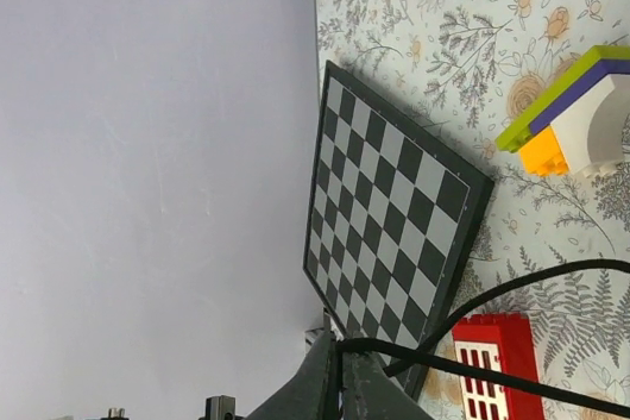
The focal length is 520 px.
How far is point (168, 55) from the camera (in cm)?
68.7
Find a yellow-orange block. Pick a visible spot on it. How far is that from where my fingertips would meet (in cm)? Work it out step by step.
Where the fingertips would meet: at (342, 340), depth ≈ 14.9 cm
Yellow-orange block: at (545, 163), depth ≈ 33.7 cm
Ahead = object depth − fingertip depth = 33.7 − 14.9 = 18.8 cm
Right of the fingertips ≈ 13.3 cm
Down from the fingertips ≈ -9.3 cm
Distance = √(ahead² + right² + down²) = √(18.8² + 13.3² + (-9.3)²) = 24.8 cm
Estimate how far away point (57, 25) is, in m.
0.624
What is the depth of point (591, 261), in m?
0.352
